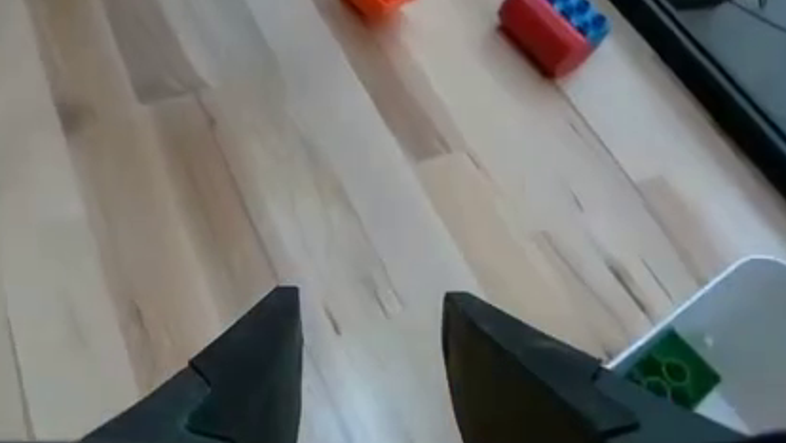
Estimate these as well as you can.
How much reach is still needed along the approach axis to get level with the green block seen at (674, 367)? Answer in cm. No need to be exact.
15 cm
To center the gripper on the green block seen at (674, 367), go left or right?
right
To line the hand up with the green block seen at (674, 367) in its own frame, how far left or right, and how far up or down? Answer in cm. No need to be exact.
right by 15 cm, then down by 11 cm
